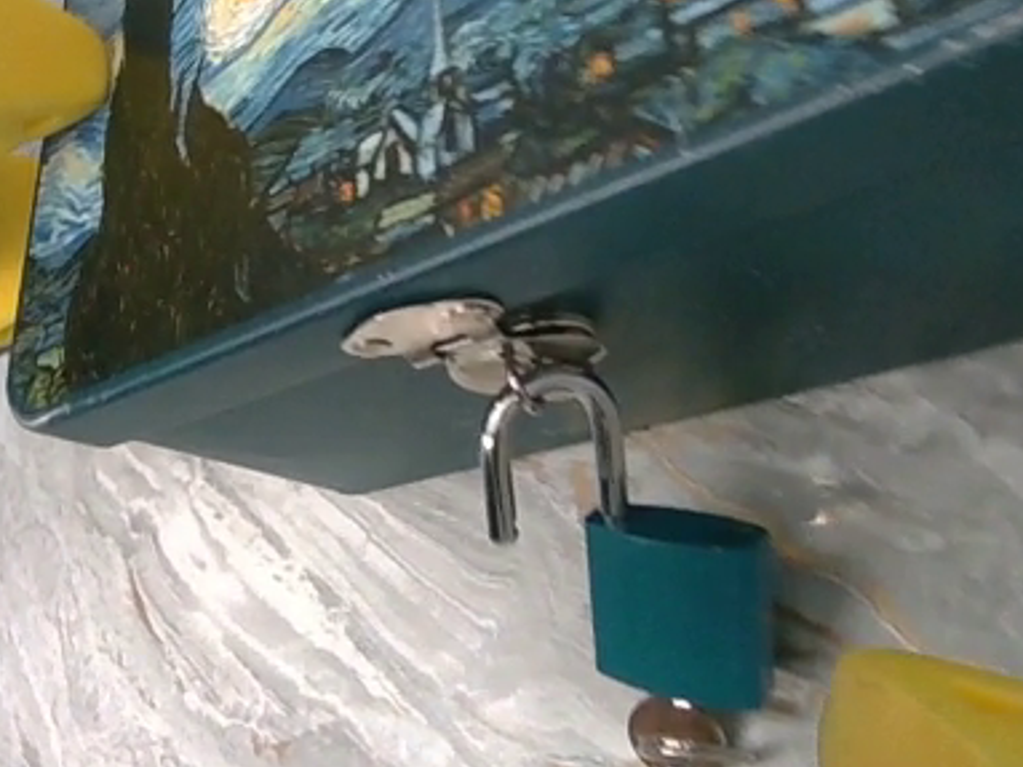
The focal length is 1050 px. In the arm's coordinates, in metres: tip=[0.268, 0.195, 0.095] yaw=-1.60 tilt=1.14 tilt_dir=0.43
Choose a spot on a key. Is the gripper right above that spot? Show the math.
Key: at (677, 738)
Where the gripper would land: (780, 764)
Offset right in the picture: about -0.012 m
Offset up in the picture: about 0.004 m
Picture right, in the arm's axes = (cos(yaw), sin(yaw)) = (cos(-1.60), sin(-1.60)) = (-0.029, -1.000)
Picture up, in the arm's axes = (-sin(yaw), cos(yaw)) = (1.000, -0.029)
Move = offset right * picture right + offset up * picture up = -0.012 * (-0.029, -1.000) + 0.004 * (1.000, -0.029) = (0.004, 0.012) m
Target = tip + move = (0.268, 0.195) + (0.004, 0.012) = (0.272, 0.207) m
Distance to move = sqrt(0.004^2 + 0.012^2) = 0.013 m
Lined up (within 0.02 m)? 0.013 < 0.02, so yes
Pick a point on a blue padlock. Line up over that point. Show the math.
Blue padlock: at (677, 594)
Where the gripper would land: (780, 764)
Offset right in the picture: about 0.001 m
Offset up in the picture: about 0.019 m
Picture right, in the arm's axes = (cos(yaw), sin(yaw)) = (cos(-1.60), sin(-1.60)) = (-0.029, -1.000)
Picture up, in the arm's axes = (-sin(yaw), cos(yaw)) = (1.000, -0.029)
Move = offset right * picture right + offset up * picture up = 0.001 * (-0.029, -1.000) + 0.019 * (1.000, -0.029) = (0.019, -0.002) m
Target = tip + move = (0.268, 0.195) + (0.019, -0.002) = (0.287, 0.193) m
Distance to move = sqrt(0.019^2 + (-0.002)^2) = 0.019 m
Lined up already (within 0.02 m)? 0.019 < 0.02, so yes
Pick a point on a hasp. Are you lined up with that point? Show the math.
Hasp: at (442, 332)
Where the gripper would land: (780, 764)
Offset right in the picture: about -0.001 m
Offset up in the picture: about 0.044 m
Picture right, in the arm's axes = (cos(yaw), sin(yaw)) = (cos(-1.60), sin(-1.60)) = (-0.029, -1.000)
Picture up, in the arm's axes = (-sin(yaw), cos(yaw)) = (1.000, -0.029)
Move = offset right * picture right + offset up * picture up = -0.001 * (-0.029, -1.000) + 0.044 * (1.000, -0.029) = (0.044, 0.000) m
Target = tip + move = (0.268, 0.195) + (0.044, 0.000) = (0.312, 0.195) m
Distance to move = sqrt(0.044^2 + 0.000^2) = 0.044 m
Lined up (within 0.02 m)? 0.044 >= 0.02, so no
